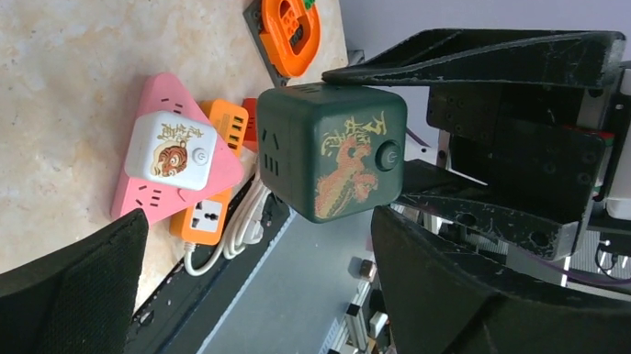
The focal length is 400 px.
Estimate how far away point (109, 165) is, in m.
0.368
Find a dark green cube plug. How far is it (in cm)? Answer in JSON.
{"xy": [332, 127], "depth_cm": 17.0}
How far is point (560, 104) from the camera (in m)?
0.189
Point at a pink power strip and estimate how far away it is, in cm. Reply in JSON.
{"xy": [162, 200], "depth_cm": 37.3}
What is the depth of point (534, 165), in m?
0.196
